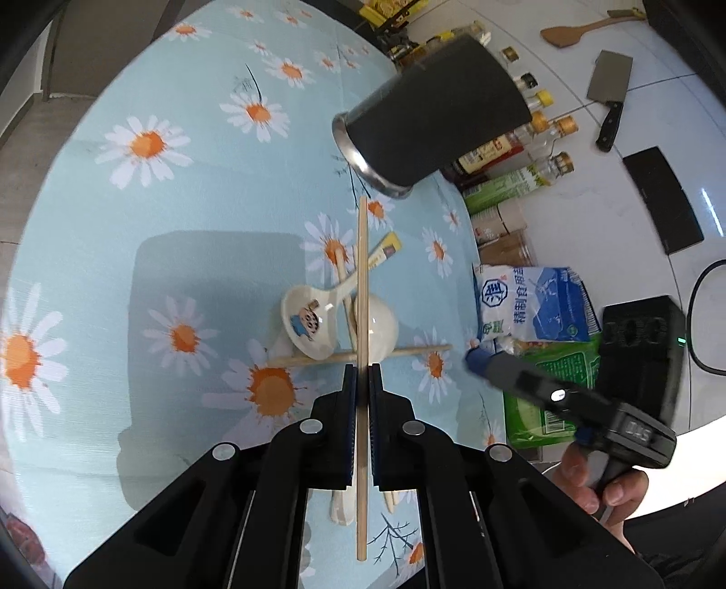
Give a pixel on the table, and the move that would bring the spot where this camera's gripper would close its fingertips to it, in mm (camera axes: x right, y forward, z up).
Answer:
(136, 218), offset (-114, -29, 78)

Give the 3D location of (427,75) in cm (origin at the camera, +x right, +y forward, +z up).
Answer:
(5.1, 16.8, 18.5)

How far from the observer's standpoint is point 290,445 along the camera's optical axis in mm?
70

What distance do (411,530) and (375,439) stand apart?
17.1 centimetres

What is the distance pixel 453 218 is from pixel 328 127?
22.2 cm

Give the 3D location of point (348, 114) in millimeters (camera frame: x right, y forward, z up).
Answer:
(-17, 236, 191)

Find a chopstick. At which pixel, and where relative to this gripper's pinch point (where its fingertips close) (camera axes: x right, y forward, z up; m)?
(362, 290), offset (-0.001, 0.000, 0.041)

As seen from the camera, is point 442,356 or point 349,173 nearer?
point 349,173

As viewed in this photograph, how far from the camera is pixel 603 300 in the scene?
0.302m

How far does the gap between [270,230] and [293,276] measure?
0.032m

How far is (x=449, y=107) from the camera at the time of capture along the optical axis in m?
0.177

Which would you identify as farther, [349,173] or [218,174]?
[349,173]

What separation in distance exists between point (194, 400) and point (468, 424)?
260 mm

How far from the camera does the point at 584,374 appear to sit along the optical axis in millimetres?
277

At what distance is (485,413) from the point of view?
0.297 m

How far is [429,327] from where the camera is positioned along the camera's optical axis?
0.253m

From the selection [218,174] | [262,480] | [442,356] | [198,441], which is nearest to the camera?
[262,480]

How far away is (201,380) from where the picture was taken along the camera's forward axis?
4.34 inches

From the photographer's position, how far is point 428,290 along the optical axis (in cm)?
26.9
